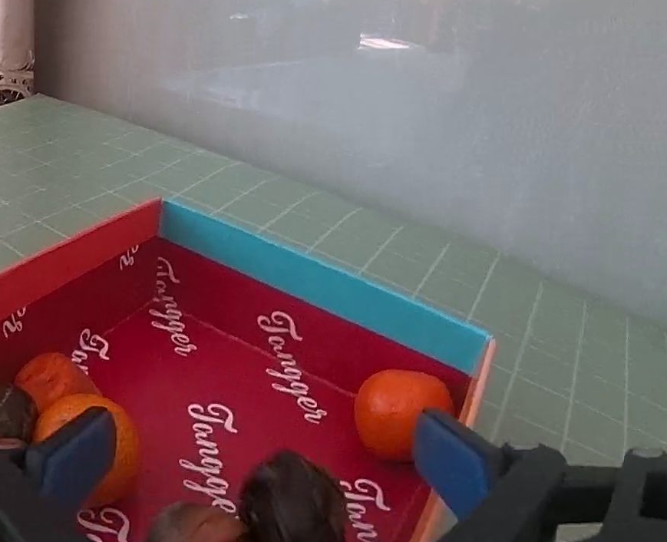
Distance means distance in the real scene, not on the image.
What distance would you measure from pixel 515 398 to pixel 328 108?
0.970ft

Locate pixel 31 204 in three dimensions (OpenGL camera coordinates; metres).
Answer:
(-0.203, 0.046, -0.346)

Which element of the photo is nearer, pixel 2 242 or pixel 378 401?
pixel 378 401

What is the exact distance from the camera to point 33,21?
546 mm

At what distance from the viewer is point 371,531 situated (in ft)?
0.65

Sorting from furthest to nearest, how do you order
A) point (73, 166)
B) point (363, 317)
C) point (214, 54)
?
1. point (214, 54)
2. point (73, 166)
3. point (363, 317)

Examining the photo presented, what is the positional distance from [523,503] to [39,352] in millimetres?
206

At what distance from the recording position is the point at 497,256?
42.4cm

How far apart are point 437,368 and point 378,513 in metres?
0.07

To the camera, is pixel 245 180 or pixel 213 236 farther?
pixel 245 180

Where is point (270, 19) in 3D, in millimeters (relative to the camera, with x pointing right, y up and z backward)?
(-51, 222, -468)

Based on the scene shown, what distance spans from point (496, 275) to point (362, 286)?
0.620 feet

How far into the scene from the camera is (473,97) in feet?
1.39

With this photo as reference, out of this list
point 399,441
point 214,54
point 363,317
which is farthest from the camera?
point 214,54

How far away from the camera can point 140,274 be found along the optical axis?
26.6 cm

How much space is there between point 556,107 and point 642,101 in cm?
6.9

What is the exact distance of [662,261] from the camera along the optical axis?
394 millimetres

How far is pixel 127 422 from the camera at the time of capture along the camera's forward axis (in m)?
0.17

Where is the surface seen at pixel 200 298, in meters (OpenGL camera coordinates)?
(-0.065, -0.013, -0.275)

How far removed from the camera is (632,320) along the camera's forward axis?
39.2 cm

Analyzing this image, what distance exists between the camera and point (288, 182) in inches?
17.96

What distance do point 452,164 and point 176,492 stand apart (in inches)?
13.44

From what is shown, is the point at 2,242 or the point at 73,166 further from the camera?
the point at 73,166
